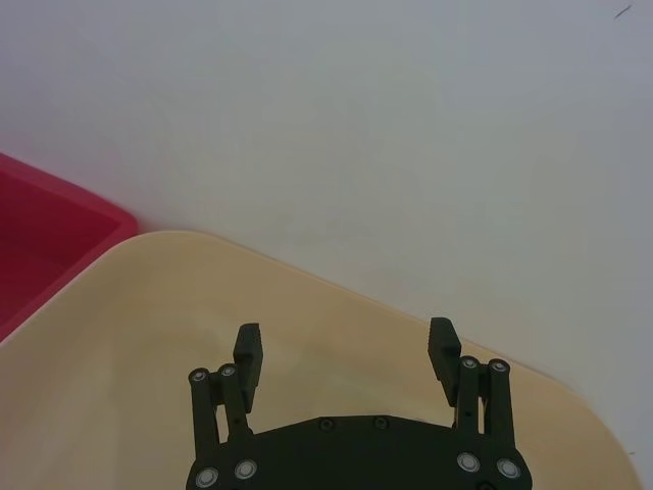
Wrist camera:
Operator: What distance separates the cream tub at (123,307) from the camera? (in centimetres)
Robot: About 24.3 cm.
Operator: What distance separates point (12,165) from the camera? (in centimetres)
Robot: About 25.4 cm.
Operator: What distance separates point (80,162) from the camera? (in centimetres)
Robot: About 26.6 cm.
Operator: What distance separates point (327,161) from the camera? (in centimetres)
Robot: About 22.6 cm.
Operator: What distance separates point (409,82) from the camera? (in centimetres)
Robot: About 19.2 cm.
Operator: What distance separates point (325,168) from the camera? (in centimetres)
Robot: About 22.8 cm.
